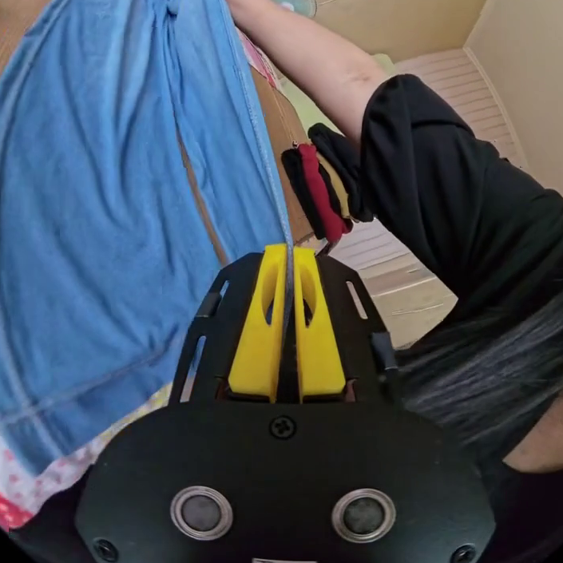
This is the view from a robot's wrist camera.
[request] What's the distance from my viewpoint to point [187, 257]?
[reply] 24.8 centimeters
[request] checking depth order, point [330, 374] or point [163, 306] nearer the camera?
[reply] Point [330, 374]
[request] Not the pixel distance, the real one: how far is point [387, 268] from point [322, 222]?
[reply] 206.2 centimeters
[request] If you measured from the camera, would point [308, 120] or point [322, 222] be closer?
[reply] Point [322, 222]
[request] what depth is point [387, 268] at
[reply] 250.6 centimeters
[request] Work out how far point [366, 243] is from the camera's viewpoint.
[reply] 250.6 centimeters
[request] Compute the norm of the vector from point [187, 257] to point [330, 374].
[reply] 22.5 centimeters
